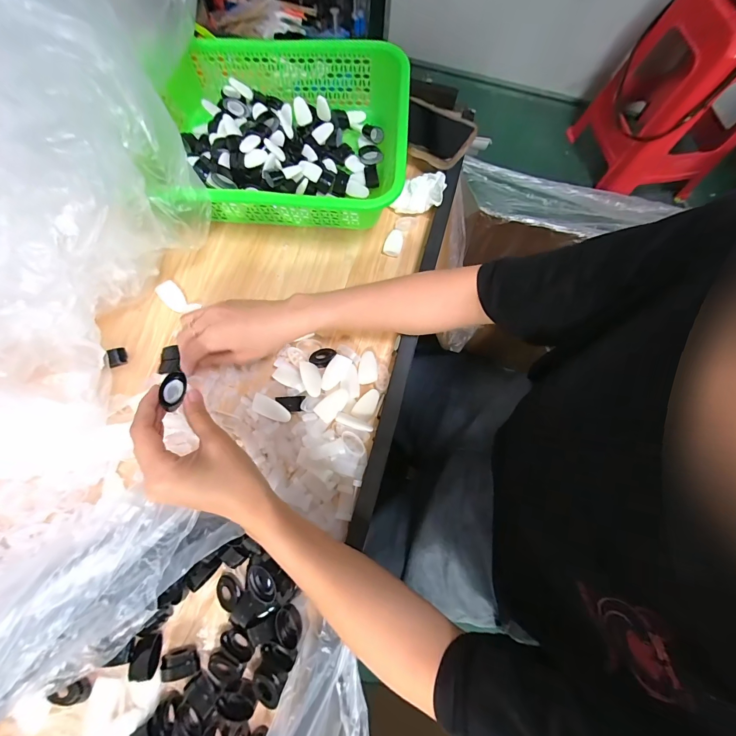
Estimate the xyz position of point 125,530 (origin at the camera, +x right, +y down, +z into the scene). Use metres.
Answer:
(-0.220, 0.147, 0.315)

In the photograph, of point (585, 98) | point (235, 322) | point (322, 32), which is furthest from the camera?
point (585, 98)

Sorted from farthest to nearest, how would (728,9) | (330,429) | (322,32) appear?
(322,32), (728,9), (330,429)

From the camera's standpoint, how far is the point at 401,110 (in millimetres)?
457

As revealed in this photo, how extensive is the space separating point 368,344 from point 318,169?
0.26 meters

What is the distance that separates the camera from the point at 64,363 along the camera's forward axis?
0.33 meters

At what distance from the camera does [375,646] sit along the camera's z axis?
28.3 cm

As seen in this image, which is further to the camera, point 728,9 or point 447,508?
point 728,9

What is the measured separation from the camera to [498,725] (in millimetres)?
233

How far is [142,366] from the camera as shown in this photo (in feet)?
1.39

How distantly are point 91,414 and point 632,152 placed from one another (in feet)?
5.68

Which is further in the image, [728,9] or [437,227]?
[728,9]

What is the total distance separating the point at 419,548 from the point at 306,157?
55.6cm

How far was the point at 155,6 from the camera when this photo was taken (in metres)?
0.39

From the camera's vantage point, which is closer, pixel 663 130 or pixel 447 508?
pixel 447 508

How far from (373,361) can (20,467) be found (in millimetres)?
399

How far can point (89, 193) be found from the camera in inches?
10.68

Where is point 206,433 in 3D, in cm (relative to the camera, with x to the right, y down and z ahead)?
(-13.5, 5.5, 29.1)

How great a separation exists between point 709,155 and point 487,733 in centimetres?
173.4

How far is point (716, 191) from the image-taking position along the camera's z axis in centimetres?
142.8

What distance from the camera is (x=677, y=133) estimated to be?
3.508 ft

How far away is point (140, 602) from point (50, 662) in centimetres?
7.7

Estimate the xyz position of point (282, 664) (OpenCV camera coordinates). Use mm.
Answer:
(-79, 276, 323)
